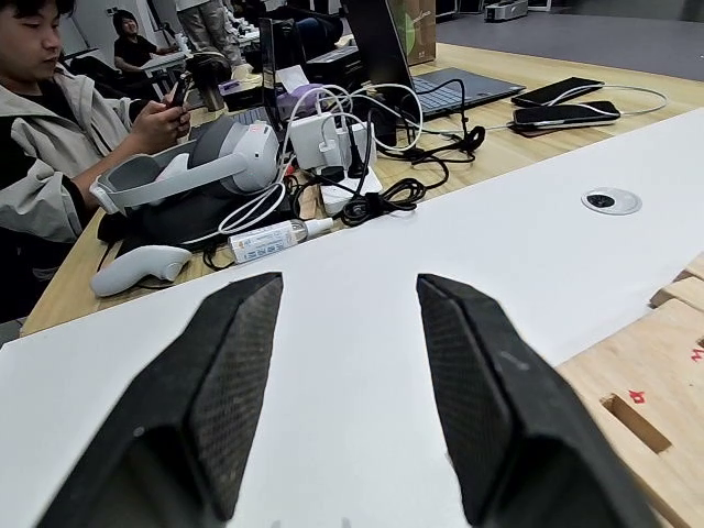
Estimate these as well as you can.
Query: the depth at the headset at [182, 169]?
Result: 49.0 cm
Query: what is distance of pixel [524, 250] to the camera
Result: 36.1 cm
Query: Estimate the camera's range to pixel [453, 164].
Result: 55.8 cm
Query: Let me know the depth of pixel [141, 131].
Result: 76.3 cm
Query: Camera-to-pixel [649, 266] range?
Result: 31.3 cm
